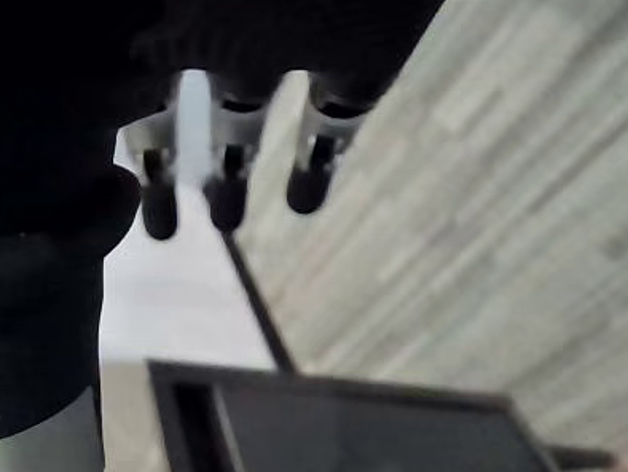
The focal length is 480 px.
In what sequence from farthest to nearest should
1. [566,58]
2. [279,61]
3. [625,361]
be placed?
1. [566,58]
2. [625,361]
3. [279,61]

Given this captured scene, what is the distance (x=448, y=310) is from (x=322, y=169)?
29.60 inches

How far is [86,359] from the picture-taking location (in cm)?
6.3

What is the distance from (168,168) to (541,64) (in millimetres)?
818

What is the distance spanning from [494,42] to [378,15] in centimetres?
91.7

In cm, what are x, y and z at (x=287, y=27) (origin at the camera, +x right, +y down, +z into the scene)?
(-0.4, -2.8, 6.9)

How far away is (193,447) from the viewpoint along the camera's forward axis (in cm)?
30.1

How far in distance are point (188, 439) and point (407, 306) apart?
66.6 centimetres

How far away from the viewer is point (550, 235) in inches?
29.57

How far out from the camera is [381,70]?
0.289ft

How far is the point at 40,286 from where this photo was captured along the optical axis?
0.049 metres

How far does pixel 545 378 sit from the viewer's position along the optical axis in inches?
27.73

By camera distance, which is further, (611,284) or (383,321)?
(383,321)

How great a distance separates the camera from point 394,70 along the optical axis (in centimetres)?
9.0

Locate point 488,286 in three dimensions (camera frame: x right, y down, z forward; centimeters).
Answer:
(27.2, 8.1, 80.5)

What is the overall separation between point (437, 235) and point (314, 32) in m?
0.858

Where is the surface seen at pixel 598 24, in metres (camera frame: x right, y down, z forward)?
(0.390, -0.290, 0.766)

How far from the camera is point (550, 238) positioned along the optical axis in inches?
29.52

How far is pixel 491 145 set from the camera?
859mm

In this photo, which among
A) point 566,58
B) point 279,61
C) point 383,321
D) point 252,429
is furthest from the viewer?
point 383,321

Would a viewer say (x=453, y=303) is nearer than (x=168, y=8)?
No

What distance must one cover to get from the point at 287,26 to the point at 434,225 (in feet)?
2.859

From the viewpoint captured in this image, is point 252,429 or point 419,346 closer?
point 252,429
